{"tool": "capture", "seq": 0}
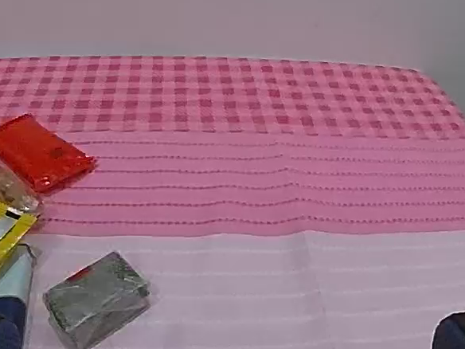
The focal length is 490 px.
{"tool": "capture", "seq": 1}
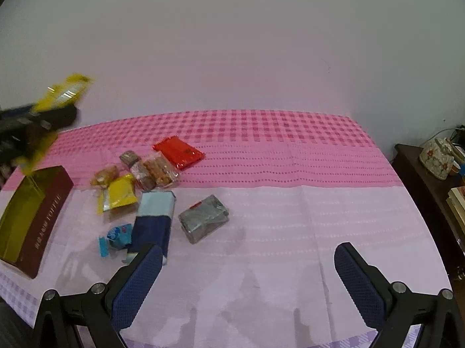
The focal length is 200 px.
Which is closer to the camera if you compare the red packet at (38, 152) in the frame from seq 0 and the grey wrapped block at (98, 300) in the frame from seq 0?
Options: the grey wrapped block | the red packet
the grey wrapped block
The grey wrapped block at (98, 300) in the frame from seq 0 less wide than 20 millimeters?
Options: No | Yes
No
